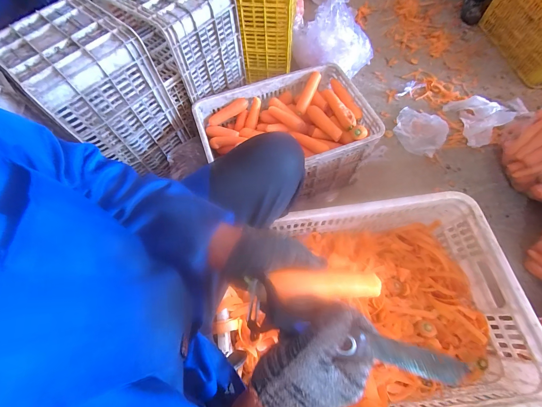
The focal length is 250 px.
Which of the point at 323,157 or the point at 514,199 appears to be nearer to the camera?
the point at 323,157

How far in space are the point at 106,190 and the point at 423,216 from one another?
72.5 cm

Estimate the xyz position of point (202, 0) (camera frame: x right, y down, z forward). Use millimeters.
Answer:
(-191, -561, 694)

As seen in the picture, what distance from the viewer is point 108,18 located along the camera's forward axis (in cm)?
63.2

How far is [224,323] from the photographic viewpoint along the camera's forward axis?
49.2 centimetres

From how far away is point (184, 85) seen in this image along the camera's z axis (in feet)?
2.532

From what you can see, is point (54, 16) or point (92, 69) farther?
point (54, 16)

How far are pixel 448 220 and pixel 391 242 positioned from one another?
0.150 meters

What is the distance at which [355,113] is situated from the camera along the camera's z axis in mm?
809

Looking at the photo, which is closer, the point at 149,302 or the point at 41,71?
the point at 149,302

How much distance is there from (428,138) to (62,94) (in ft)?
4.058

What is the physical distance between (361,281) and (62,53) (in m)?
0.815

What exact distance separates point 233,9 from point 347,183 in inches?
26.43

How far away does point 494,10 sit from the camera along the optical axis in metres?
1.307

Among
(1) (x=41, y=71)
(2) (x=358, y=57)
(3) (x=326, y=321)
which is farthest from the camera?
(2) (x=358, y=57)

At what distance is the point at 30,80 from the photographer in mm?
558

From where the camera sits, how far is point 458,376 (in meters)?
0.559

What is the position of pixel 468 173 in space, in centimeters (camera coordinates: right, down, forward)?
(78.5, -11.8, 99.9)

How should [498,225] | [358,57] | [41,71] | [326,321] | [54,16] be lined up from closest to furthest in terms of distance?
[326,321]
[41,71]
[54,16]
[498,225]
[358,57]

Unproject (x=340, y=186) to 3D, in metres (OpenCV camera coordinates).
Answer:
(0.259, -0.064, 0.933)

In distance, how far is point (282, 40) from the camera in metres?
0.972

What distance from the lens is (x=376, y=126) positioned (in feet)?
2.584

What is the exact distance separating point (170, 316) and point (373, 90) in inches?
50.50
